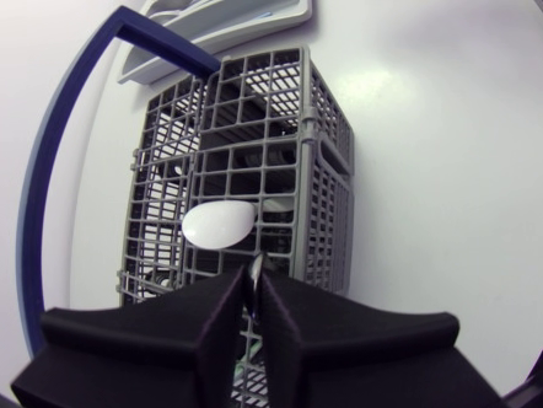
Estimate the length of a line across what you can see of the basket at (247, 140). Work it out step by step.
Physical size ≈ 17.4 cm
Edges: (134, 179), (352, 170)
Size in pixels = sqrt((352 - 134)^2 + (179 - 170)^2) = 218 px
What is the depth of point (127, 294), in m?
0.191
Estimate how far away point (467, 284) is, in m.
0.162
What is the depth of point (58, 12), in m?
0.478
